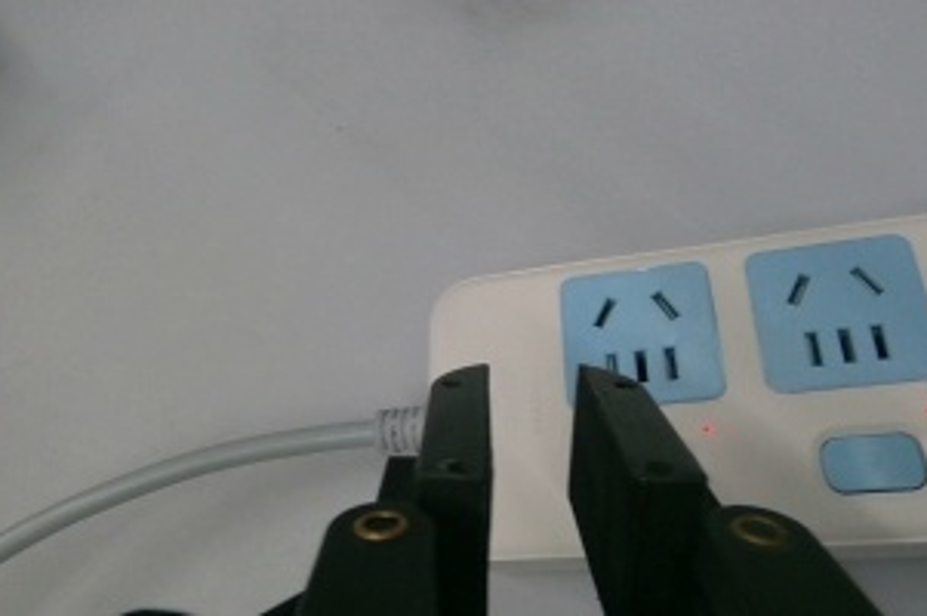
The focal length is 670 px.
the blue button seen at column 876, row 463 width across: 1 cm
